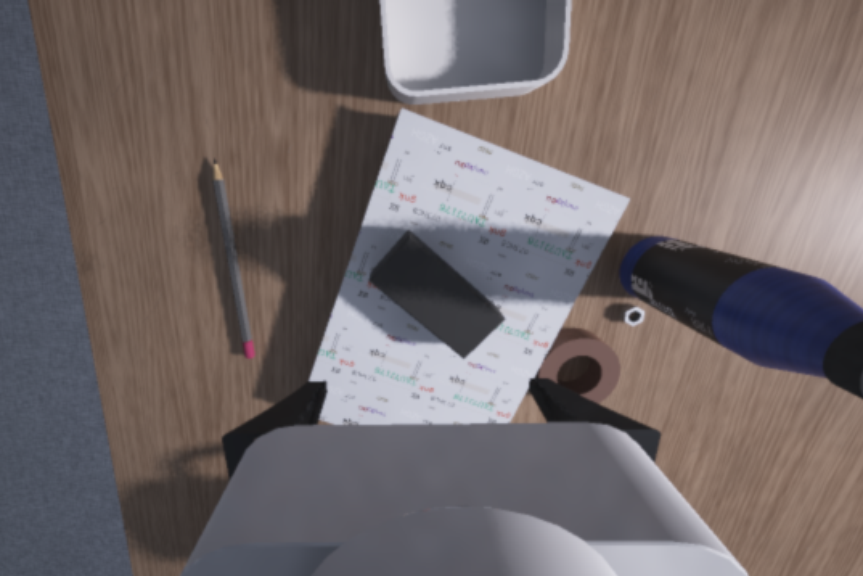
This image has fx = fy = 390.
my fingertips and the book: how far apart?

Approximately 13 cm.

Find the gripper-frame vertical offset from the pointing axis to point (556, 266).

Up 2 cm.

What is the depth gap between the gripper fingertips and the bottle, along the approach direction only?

Approximately 2 cm.

